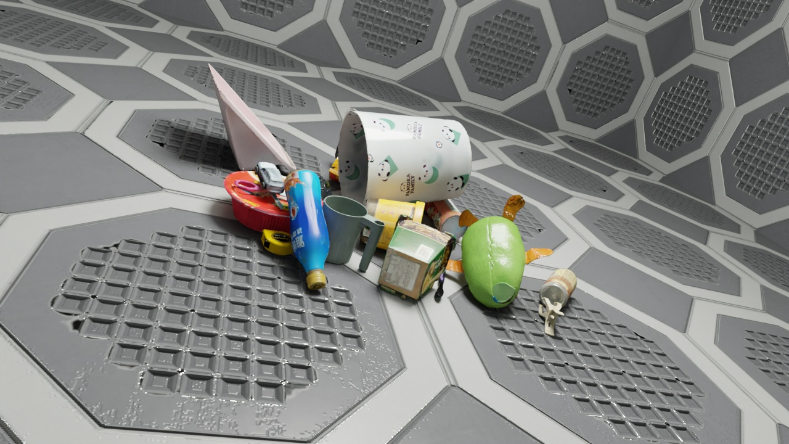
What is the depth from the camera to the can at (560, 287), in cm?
119.3
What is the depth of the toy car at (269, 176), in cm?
105.5
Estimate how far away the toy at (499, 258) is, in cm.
111.4
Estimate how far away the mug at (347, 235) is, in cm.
104.3
